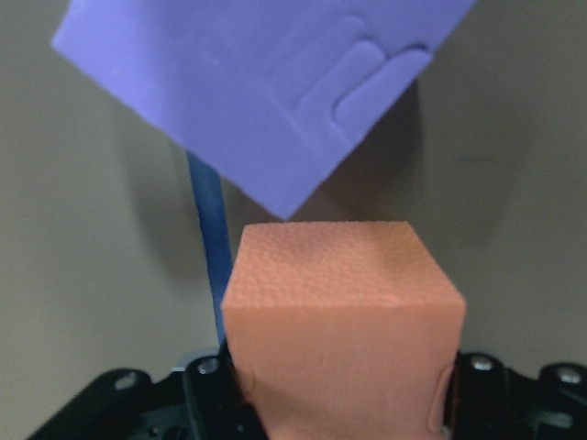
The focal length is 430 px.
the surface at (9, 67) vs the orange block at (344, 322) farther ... The surface at (9, 67).
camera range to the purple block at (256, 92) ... 0.085 meters.
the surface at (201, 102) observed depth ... 0.086 meters.
